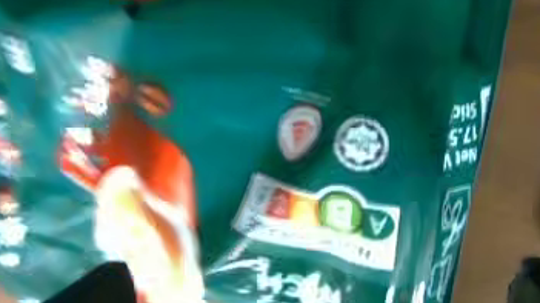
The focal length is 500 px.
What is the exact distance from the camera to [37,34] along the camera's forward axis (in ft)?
0.541

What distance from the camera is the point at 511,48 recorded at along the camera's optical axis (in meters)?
0.154

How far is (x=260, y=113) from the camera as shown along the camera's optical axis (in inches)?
5.33

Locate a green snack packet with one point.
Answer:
[223,109]

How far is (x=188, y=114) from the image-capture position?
146 mm

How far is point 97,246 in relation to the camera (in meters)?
0.196

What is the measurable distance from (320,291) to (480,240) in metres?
0.082

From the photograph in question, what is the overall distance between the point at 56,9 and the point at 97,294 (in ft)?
0.352

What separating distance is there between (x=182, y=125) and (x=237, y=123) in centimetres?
1.9

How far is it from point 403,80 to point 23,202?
0.164 metres

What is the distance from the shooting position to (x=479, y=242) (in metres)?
0.184

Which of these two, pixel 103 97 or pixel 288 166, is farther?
pixel 103 97

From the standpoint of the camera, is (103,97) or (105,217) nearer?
(103,97)

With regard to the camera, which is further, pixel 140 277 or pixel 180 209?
pixel 140 277

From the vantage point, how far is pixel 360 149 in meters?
0.120

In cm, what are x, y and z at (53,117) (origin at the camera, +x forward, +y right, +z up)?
(18.1, -7.4, 1.2)

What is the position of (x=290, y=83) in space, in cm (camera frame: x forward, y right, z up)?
(13.0, 0.5, 1.8)

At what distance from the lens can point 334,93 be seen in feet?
0.405
